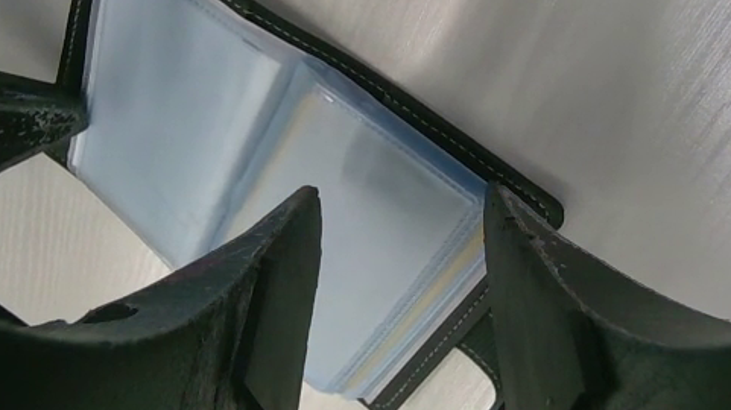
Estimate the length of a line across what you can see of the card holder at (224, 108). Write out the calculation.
True size ≈ 15.8 cm
Opposite edges: (67, 33), (476, 322)
Size in pixels = sqrt((476 - 67)^2 + (322 - 33)^2) = 501 px
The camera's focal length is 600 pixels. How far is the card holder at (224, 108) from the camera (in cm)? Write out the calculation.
Depth = focal length * true size / size in pixels = 600 * 15.8 / 501 = 18.9 cm
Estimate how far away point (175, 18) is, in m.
0.171
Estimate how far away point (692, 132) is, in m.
0.138
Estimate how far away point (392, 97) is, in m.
0.161
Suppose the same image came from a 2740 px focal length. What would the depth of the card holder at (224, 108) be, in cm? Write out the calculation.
Depth = focal length * true size / size in pixels = 2740 * 15.8 / 501 = 86.4 cm
